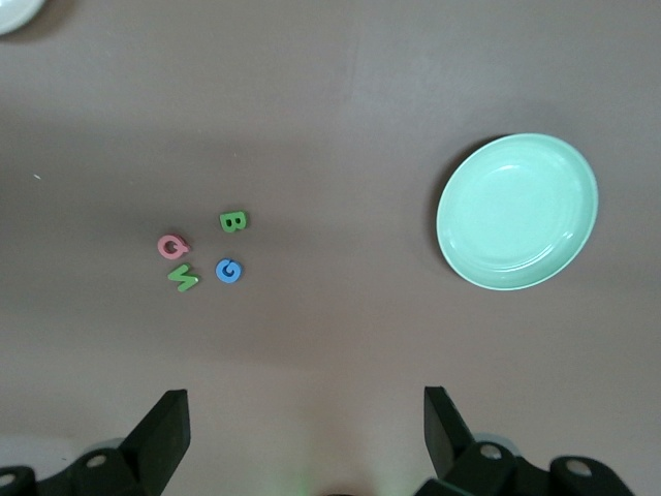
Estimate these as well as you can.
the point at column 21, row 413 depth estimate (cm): 60
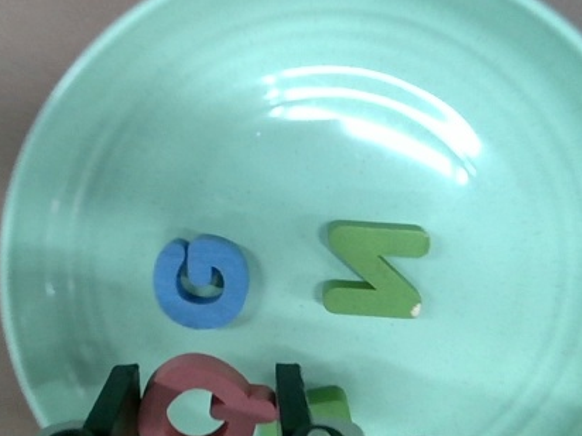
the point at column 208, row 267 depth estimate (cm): 18
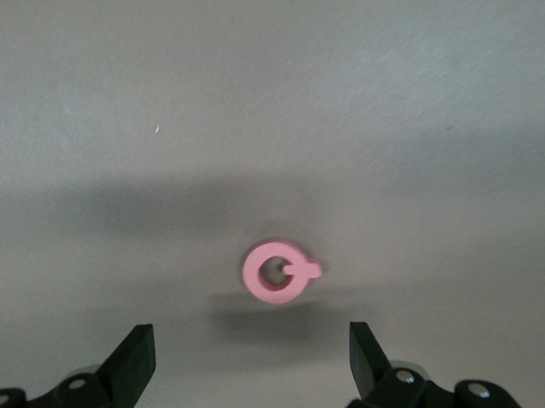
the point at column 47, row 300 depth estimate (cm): 18
